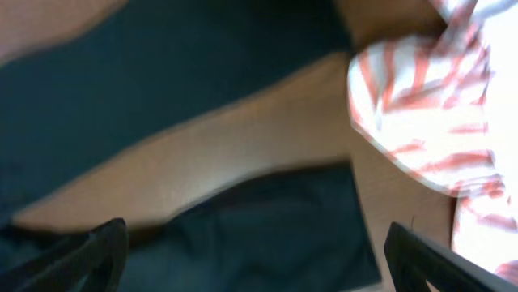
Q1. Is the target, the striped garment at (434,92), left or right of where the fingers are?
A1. It's right for the striped garment at (434,92).

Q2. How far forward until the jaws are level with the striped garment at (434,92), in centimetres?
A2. Estimated 11.6 centimetres.

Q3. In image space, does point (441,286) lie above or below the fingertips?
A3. Point (441,286) appears below the fingertips in the image.

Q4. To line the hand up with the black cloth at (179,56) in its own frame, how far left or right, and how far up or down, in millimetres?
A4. The sideways and vertical offset from the gripper's axis to the black cloth at (179,56) is 73 millimetres to the left and 45 millimetres up.

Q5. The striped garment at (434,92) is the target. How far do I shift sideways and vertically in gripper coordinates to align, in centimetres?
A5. To center the striped garment at (434,92) on the tool axis, the gripper moves 12.8 centimetres to the right and 2.8 centimetres up.

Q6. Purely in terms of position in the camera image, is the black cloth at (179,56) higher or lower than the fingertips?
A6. The black cloth at (179,56) is higher in the camera image.

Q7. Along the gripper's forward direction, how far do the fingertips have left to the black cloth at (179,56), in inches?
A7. The black cloth at (179,56): 7.2 inches.

